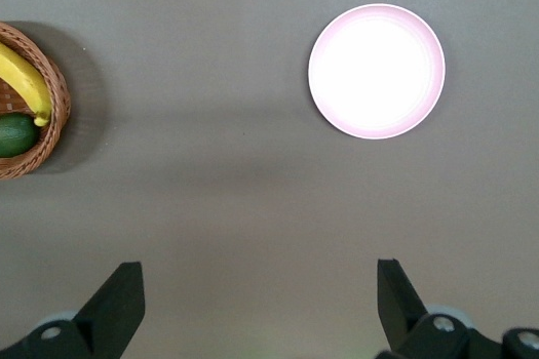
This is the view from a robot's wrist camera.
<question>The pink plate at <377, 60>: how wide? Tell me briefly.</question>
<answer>The pink plate at <377, 60> is roughly 19.5 centimeters across.</answer>
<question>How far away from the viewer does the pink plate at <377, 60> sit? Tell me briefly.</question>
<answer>Relative to the camera, the pink plate at <377, 60> sits at a depth of 58.6 centimeters.</answer>
